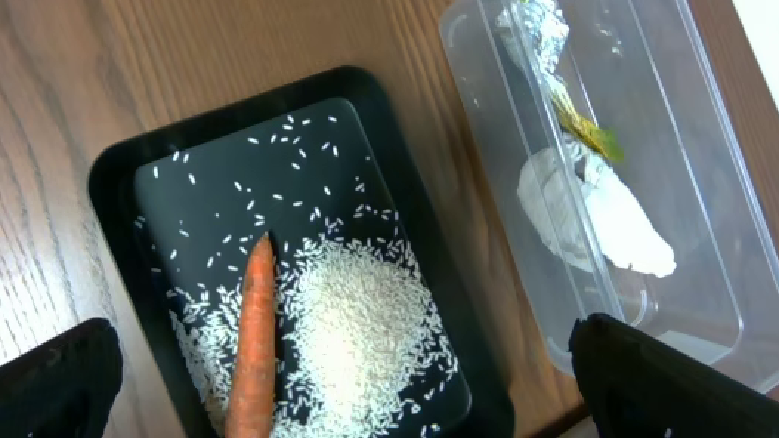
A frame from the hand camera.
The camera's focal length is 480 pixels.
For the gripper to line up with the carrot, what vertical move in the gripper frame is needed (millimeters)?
A correction of 180 mm down.
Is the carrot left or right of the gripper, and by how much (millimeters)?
55 mm left to line up with the carrot.
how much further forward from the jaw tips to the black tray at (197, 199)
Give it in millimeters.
About 198 mm.
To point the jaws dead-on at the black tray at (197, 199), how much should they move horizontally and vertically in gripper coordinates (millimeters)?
Move 93 mm left and 79 mm down.
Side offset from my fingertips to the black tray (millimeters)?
Should be 93 mm left.
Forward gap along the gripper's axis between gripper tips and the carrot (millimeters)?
That'd be 119 mm.
